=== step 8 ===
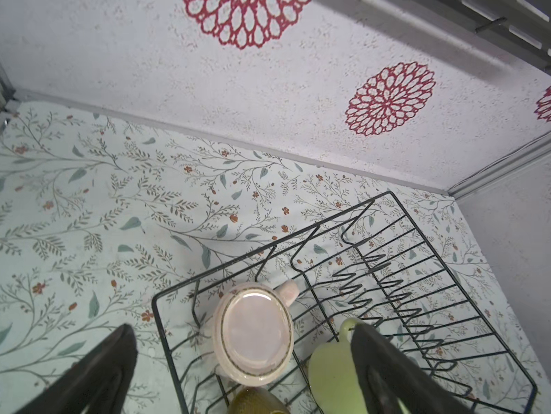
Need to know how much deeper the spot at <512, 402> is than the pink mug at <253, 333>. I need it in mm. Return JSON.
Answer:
{"answer_mm": 296}
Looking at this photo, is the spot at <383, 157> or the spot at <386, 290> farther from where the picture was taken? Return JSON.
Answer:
{"answer": "spot at <383, 157>"}
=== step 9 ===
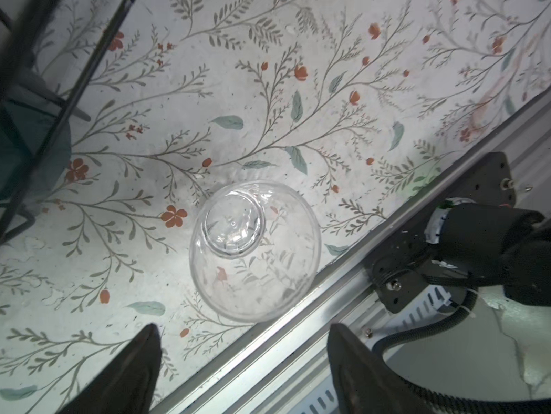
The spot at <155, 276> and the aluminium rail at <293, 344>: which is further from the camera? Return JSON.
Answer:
{"answer": "aluminium rail at <293, 344>"}
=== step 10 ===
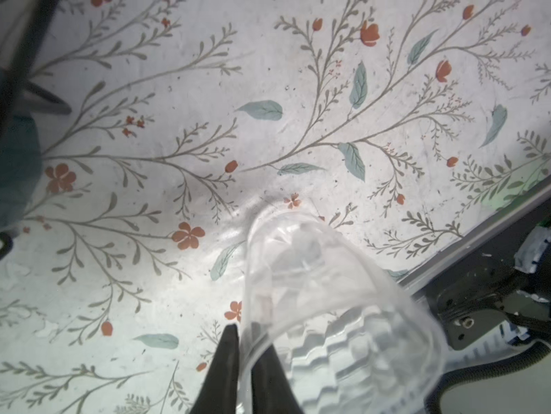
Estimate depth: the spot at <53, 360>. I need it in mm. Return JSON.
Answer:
{"answer_mm": 132}
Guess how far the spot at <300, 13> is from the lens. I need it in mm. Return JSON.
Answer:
{"answer_mm": 127}
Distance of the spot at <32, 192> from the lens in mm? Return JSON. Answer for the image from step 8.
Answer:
{"answer_mm": 302}
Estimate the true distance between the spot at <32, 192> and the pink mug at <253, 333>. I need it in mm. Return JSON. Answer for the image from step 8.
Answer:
{"answer_mm": 376}
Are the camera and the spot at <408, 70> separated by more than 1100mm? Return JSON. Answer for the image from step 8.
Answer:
{"answer": false}
